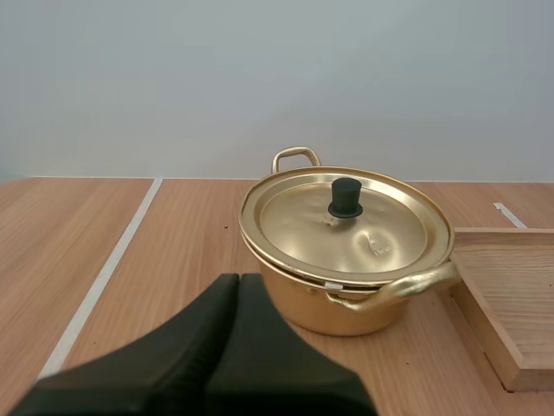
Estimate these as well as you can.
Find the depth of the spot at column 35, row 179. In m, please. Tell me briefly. It's about 0.489 metres away.
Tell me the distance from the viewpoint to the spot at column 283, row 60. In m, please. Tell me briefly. 0.408 metres from the camera.
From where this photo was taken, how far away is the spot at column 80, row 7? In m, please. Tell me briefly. It's about 0.375 metres away.
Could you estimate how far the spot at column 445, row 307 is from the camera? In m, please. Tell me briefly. 0.301 metres, roughly.
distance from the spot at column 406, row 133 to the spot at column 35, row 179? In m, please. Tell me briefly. 0.511 metres or so.
